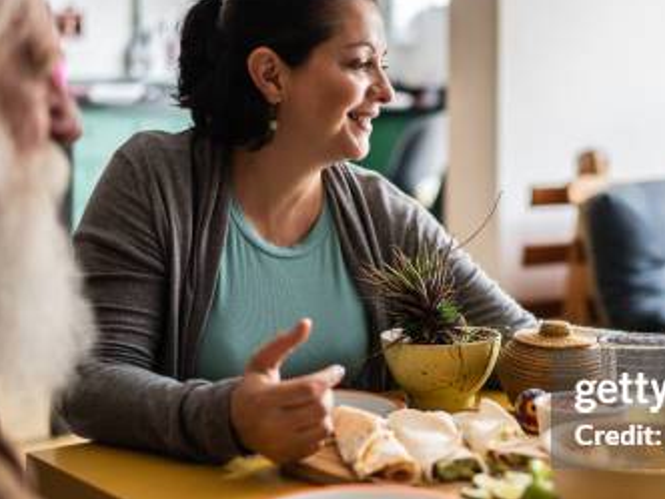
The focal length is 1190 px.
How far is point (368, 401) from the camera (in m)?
1.438
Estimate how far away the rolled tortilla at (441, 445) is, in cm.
121.1
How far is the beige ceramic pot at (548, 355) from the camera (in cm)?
142.9
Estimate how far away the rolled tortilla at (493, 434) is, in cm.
124.8
